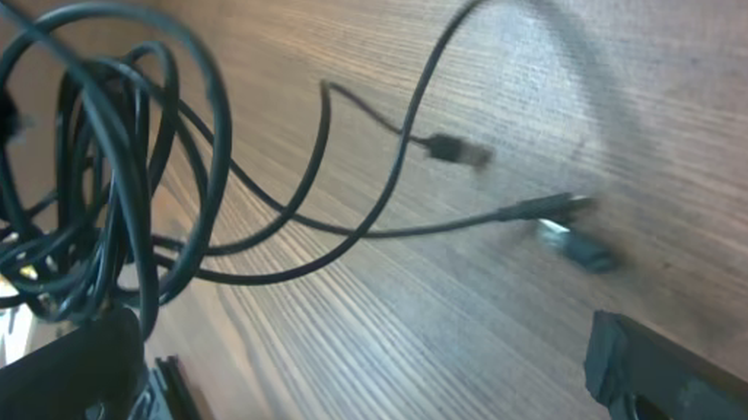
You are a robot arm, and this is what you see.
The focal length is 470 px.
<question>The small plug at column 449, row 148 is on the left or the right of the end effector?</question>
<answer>Pretty sure it's right.</answer>
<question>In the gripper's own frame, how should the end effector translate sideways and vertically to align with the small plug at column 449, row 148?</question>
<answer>It's 4.3 centimetres to the right and 3.3 centimetres down in the gripper's frame.</answer>
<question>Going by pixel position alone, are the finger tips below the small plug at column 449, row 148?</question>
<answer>Yes.</answer>
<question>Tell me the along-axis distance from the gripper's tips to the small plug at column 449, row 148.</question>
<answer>Looks like 17.7 centimetres.</answer>
